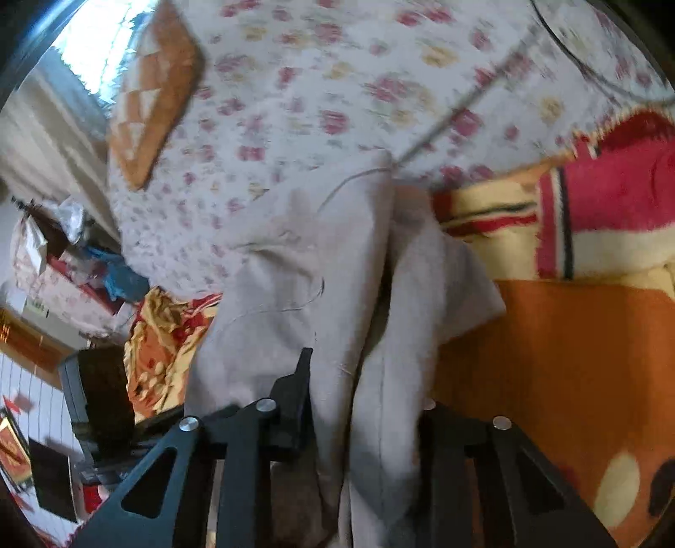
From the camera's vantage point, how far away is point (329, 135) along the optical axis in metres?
0.23

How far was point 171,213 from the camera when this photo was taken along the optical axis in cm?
45.5

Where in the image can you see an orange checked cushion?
(156, 93)

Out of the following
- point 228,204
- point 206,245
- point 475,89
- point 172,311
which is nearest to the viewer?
point 475,89

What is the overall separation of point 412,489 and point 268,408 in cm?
5.3

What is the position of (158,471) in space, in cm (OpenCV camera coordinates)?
(-5.3, 5.3, 4.6)

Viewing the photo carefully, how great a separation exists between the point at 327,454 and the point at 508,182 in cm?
22.3

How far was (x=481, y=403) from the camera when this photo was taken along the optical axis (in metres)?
0.11

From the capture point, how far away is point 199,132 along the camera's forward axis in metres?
0.31

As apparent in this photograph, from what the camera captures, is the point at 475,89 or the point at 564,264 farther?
the point at 475,89

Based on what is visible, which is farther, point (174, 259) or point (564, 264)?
point (174, 259)

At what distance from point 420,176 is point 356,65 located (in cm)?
13.0

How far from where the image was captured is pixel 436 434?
0.07 metres

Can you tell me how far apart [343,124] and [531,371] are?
24.9 cm

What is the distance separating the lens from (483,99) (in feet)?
0.47

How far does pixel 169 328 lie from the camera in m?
0.59

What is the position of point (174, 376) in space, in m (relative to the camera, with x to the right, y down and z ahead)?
(-0.357, 0.187, 0.446)

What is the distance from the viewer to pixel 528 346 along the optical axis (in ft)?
0.37
